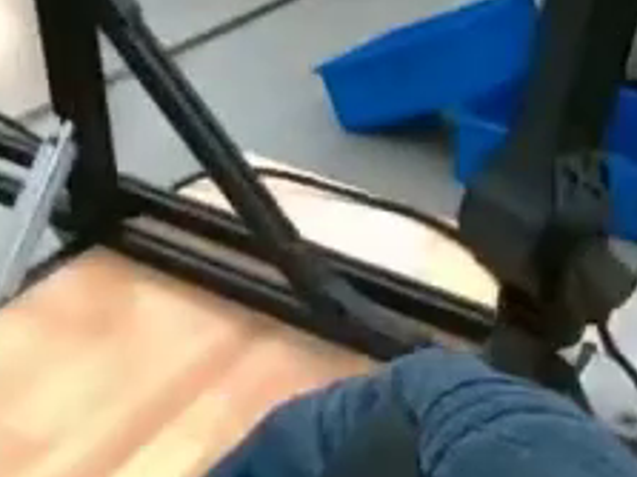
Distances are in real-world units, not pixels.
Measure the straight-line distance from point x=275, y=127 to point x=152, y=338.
203.6 cm.
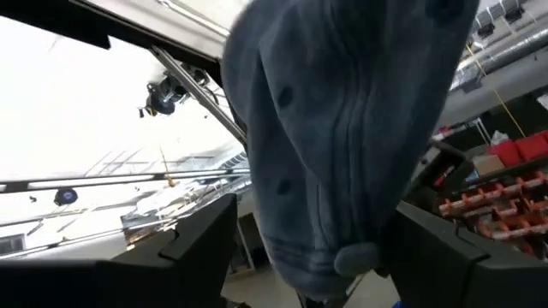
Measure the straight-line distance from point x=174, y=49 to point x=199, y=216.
63.6 cm.
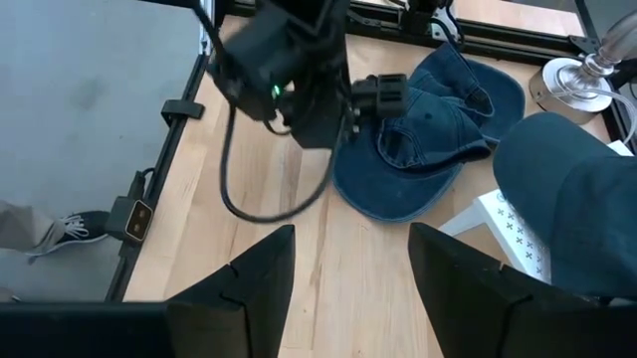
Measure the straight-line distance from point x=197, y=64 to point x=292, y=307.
42.2 cm.
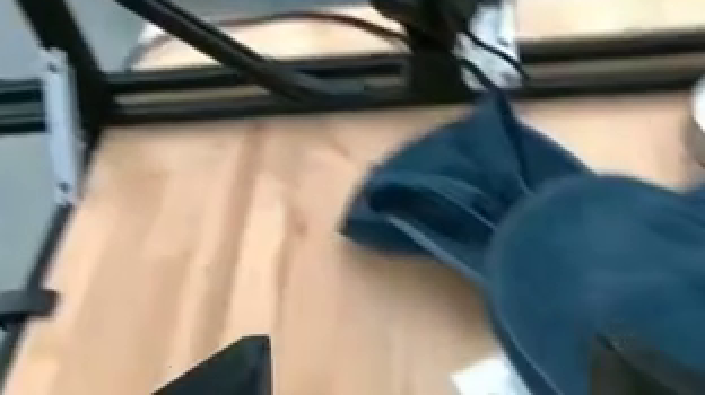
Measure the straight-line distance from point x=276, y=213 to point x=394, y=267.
13.4 cm.
